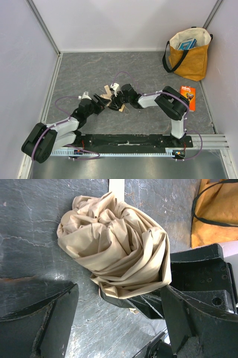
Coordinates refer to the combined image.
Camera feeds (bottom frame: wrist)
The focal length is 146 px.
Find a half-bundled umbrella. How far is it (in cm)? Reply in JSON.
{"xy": [114, 249], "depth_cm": 10.6}
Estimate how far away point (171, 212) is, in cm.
35.3
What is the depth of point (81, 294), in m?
0.162
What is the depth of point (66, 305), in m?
0.115
